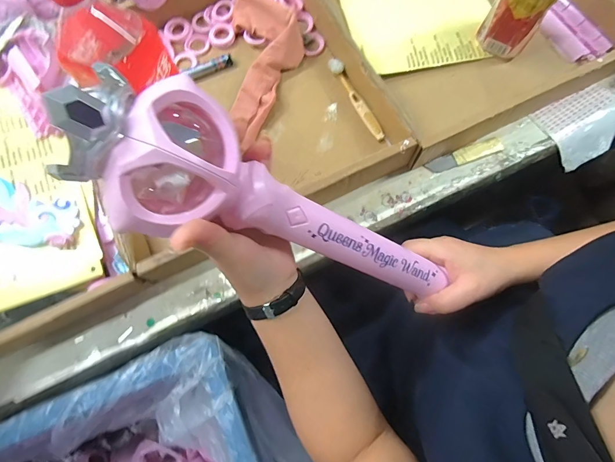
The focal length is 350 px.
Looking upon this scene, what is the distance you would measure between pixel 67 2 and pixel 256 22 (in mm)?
270

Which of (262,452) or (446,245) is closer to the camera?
(446,245)

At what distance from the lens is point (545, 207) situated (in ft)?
3.149

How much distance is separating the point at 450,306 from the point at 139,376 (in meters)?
0.327

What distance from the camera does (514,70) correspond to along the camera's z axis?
0.478 m

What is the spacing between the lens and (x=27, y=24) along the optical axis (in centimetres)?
44.3

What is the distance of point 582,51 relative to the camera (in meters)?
0.481

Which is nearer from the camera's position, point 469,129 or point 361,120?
point 469,129

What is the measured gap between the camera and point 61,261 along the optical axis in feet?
1.253

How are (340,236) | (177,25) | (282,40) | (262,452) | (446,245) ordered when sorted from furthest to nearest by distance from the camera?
1. (177,25)
2. (282,40)
3. (262,452)
4. (446,245)
5. (340,236)

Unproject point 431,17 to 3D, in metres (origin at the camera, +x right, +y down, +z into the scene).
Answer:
(0.185, -0.317, 0.523)

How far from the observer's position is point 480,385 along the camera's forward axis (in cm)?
25.8

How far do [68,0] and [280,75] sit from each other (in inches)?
10.51

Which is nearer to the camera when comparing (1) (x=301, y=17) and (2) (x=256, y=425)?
(2) (x=256, y=425)

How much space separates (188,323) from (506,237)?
1.448ft

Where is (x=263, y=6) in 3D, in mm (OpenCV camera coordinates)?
(-61, -311, 487)

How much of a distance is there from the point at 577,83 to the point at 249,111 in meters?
0.414

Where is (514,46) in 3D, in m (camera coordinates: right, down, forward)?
(0.272, -0.243, 0.462)

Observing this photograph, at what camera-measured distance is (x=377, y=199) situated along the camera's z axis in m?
0.443

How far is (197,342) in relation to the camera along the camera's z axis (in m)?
0.376

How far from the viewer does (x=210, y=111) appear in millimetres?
212

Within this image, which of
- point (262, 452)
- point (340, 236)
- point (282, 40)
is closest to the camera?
point (340, 236)

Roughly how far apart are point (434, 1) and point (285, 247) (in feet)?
1.530
